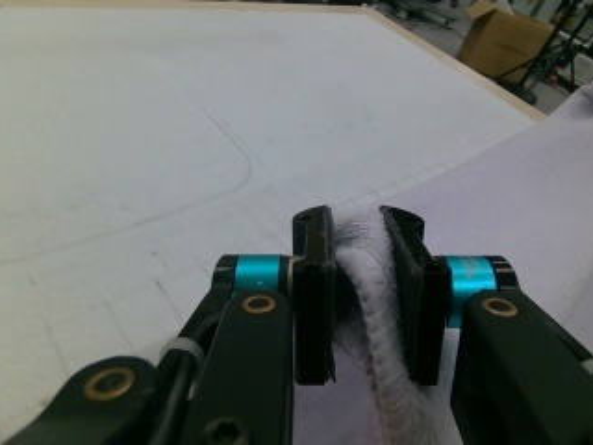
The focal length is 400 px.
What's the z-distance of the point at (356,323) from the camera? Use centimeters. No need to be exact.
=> 9 cm
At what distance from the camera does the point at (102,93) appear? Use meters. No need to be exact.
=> 0.24 m
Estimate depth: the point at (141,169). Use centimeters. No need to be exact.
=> 21 cm
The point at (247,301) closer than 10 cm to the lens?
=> Yes
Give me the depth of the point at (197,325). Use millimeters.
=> 72 mm
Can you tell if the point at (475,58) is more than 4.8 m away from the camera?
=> No
